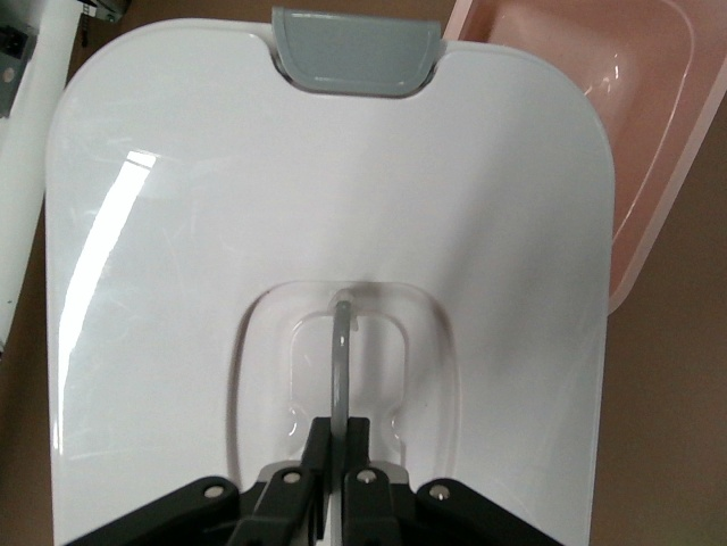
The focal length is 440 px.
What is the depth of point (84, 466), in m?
0.17
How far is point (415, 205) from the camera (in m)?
0.18
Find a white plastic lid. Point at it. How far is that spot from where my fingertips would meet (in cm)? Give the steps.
Where the fingertips would meet: at (339, 444), depth ≈ 16.4 cm
White plastic lid: at (331, 205), depth ≈ 17.6 cm
Forward = object depth - fingertip depth = 17.6 - 16.4 = 1.2 cm
Right of the fingertips ≈ -0.4 cm
Down from the fingertips ≈ -9.1 cm
Distance = √(forward² + right² + down²) = √(1.2² + (-0.4)² + (-9.1)²) = 9.2 cm
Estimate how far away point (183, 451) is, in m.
0.18
